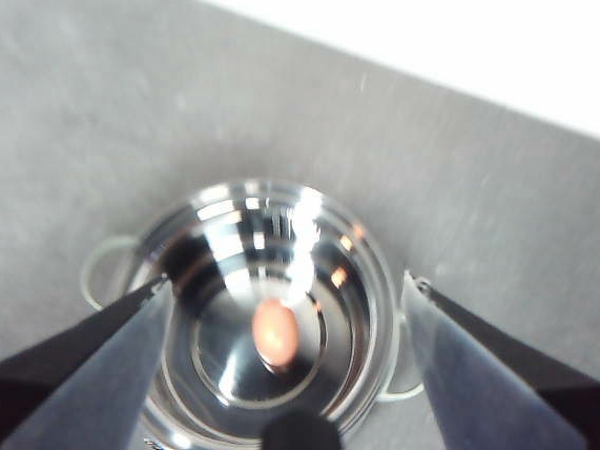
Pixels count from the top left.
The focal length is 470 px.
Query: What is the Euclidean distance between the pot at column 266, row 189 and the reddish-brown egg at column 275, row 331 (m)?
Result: 0.131 m
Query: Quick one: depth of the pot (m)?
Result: 0.430 m
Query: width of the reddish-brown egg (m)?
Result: 0.044 m
